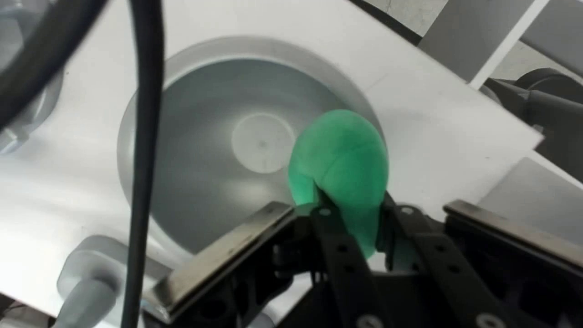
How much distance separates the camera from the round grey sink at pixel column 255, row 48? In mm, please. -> roughly 172 millimetres
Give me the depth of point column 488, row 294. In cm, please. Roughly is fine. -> roughly 8 centimetres
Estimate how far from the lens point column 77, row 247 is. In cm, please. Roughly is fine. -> roughly 22 centimetres
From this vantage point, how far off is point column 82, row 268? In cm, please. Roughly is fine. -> roughly 22 centimetres
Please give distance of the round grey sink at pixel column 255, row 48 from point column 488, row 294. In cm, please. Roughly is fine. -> roughly 15 centimetres
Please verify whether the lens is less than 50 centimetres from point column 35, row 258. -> yes
